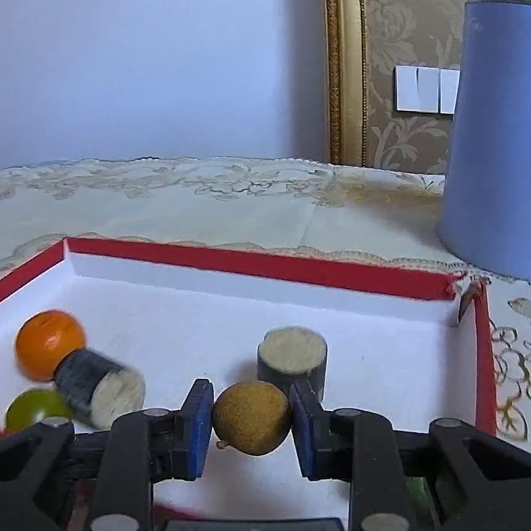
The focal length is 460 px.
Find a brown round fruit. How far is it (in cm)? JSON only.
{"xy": [250, 416], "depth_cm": 12.6}
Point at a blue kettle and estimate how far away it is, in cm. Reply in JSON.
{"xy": [524, 191], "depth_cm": 30.8}
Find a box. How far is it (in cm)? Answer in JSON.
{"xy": [179, 313], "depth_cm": 31.4}
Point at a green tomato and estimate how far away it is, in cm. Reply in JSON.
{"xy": [35, 405], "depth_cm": 19.6}
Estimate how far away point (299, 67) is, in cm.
88.9
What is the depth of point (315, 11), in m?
0.828
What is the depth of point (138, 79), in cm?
93.7
